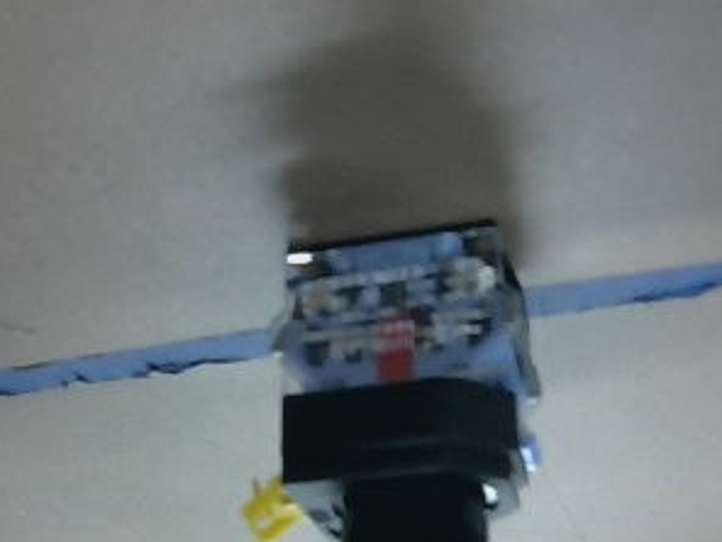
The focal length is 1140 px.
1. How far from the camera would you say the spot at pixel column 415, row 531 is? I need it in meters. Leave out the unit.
0.151
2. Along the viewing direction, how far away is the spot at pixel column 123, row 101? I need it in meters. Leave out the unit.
0.143
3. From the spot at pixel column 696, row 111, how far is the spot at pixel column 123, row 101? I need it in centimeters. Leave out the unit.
7.1
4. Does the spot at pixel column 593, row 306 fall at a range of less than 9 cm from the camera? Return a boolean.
false
